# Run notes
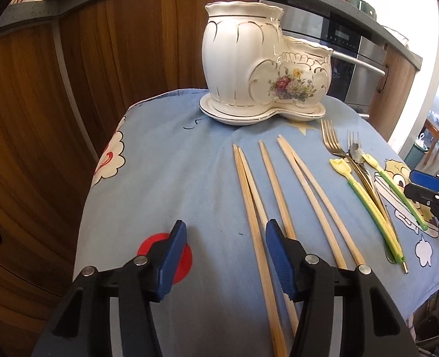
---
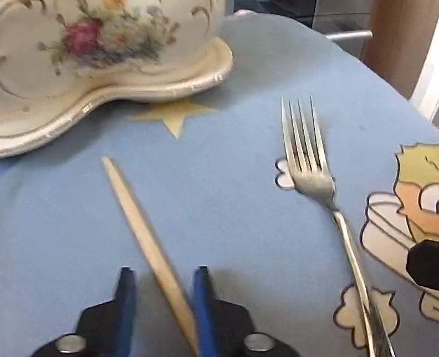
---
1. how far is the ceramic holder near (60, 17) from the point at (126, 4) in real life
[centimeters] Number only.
3.1
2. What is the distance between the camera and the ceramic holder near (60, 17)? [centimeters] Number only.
12.5
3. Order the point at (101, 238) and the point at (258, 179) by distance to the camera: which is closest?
point at (101, 238)
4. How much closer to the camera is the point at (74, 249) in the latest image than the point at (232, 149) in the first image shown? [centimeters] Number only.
5.9
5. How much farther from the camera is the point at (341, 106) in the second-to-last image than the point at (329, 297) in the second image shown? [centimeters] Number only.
17.4
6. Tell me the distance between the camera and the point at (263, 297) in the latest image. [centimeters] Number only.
12.7
